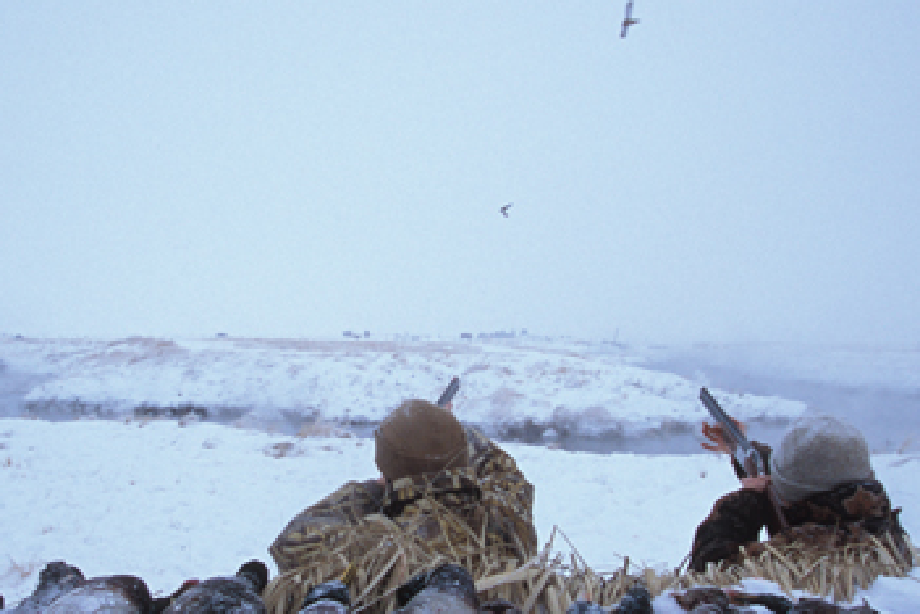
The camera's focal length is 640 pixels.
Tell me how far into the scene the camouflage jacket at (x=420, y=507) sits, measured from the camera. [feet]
4.4 feet.
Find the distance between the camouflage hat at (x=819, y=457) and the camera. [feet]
5.0 feet.
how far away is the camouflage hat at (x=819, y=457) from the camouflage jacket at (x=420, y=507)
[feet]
3.2 feet.
